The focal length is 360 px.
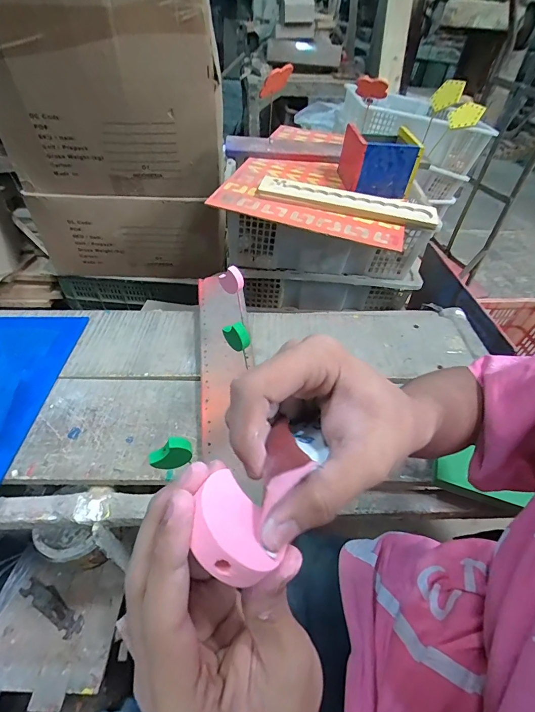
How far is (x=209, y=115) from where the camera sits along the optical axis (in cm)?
98.3

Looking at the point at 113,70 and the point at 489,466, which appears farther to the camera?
the point at 113,70

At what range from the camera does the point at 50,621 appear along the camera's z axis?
64.5cm

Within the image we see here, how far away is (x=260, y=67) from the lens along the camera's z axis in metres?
2.086

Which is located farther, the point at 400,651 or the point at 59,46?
the point at 59,46

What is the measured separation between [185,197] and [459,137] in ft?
3.095

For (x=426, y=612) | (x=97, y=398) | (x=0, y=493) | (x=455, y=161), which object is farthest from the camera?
(x=455, y=161)

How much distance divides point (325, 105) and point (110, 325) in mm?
1834

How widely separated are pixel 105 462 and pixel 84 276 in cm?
104.6

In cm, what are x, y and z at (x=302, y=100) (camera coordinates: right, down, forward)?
(19.0, -140.2, 200.0)

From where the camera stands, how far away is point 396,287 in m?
0.910

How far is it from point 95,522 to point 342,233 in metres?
0.638

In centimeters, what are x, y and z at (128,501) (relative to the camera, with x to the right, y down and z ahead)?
(-18.4, 19.3, 48.3)

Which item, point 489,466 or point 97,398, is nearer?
point 489,466

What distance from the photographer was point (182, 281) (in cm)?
133.4

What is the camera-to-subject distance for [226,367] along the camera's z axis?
0.596 meters

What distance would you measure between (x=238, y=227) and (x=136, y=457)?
547mm

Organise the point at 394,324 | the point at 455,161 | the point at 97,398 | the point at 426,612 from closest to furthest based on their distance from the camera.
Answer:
1. the point at 426,612
2. the point at 97,398
3. the point at 394,324
4. the point at 455,161

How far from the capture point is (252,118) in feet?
6.796

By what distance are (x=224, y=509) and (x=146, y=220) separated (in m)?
1.209

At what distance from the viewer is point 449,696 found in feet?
1.022

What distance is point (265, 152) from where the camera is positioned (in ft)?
3.094

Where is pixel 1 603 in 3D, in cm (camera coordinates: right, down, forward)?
(-47.2, 43.8, 64.6)
